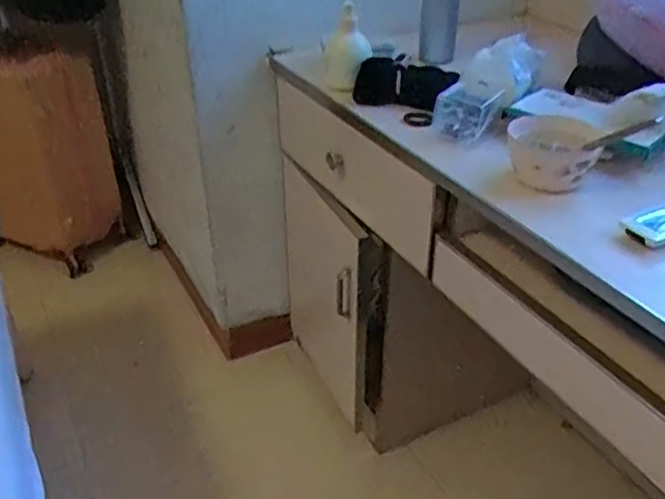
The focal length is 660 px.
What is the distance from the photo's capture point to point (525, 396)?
133.7cm

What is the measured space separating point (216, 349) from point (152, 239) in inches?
16.76

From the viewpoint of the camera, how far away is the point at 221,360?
1.615 metres

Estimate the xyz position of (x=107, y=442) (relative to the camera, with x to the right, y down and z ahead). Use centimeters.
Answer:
(-53.4, 45.8, 156.5)

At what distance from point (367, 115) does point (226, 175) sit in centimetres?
57.3

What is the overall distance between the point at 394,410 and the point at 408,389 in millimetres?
55

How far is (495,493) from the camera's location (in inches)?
51.71

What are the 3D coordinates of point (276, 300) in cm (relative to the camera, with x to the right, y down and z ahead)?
(-14.4, 13.1, 169.1)

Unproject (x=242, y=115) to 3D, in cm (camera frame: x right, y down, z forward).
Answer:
(-19.5, -29.0, 142.1)

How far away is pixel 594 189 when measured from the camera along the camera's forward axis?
0.800 metres

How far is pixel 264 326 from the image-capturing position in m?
1.652

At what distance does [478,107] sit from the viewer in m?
0.923

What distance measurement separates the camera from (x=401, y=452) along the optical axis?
4.532 feet

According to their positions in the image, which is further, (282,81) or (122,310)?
(122,310)

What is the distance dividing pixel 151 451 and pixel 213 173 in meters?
0.687

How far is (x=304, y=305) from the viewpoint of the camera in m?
1.619

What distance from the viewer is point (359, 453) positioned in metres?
1.395

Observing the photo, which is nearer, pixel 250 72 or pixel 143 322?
pixel 250 72

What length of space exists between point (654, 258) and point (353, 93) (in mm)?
533

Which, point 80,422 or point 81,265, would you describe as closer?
point 80,422

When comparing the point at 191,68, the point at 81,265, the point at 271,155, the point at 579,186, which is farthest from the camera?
the point at 81,265

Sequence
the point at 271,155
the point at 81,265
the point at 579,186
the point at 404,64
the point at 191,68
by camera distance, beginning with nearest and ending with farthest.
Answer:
the point at 579,186 → the point at 404,64 → the point at 191,68 → the point at 271,155 → the point at 81,265

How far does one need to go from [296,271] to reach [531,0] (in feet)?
2.822
